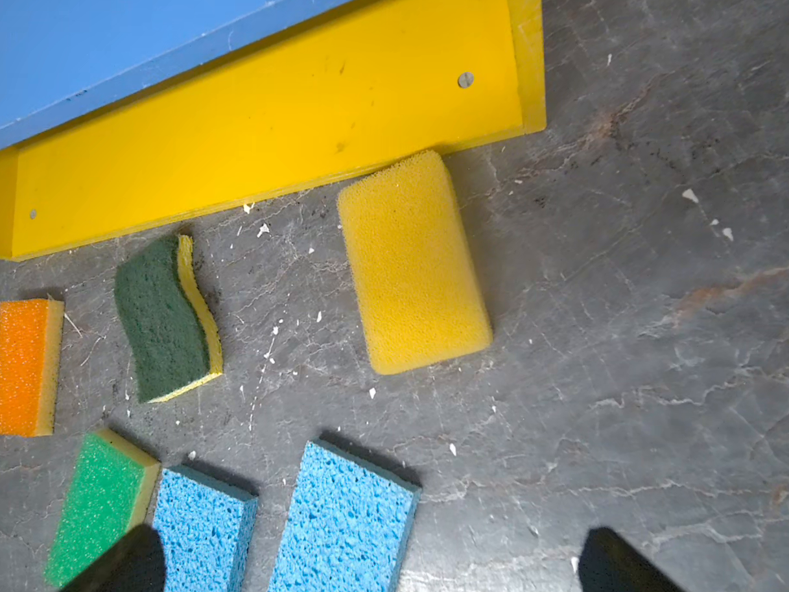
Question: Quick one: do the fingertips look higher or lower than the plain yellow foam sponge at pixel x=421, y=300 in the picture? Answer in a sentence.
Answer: In the picture, the fingertips appear lower than the plain yellow foam sponge at pixel x=421, y=300.

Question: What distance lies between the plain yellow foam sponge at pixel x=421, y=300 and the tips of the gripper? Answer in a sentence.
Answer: That's about 16.4 centimeters.

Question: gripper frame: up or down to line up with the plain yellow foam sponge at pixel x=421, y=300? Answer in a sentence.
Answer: Move down.

